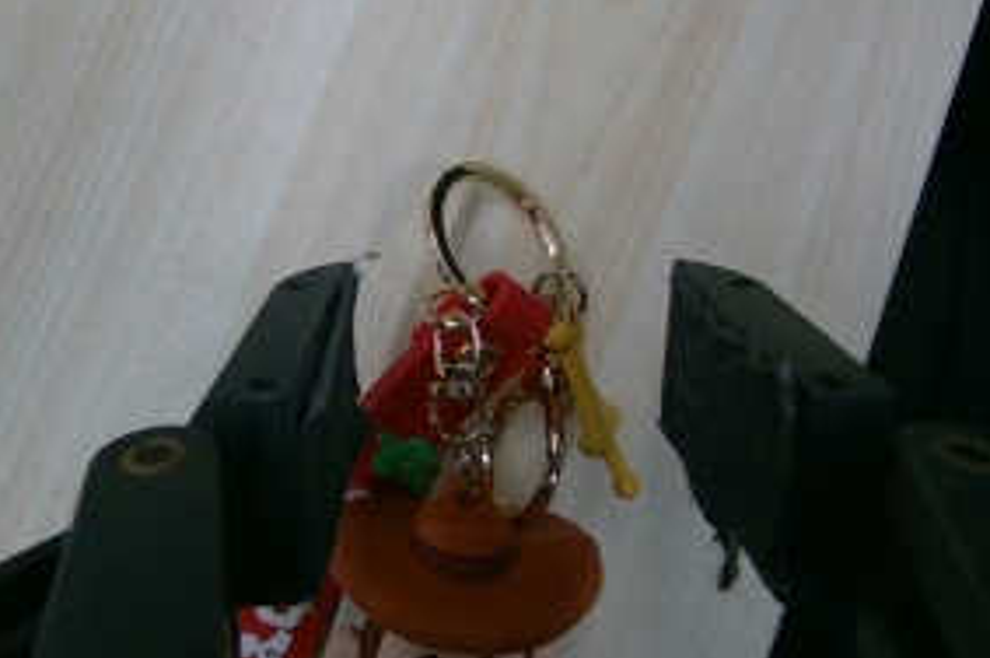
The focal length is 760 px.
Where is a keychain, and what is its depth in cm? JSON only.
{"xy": [470, 572], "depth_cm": 10.1}
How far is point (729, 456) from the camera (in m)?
0.08
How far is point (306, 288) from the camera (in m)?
0.09
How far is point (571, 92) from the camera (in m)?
0.14
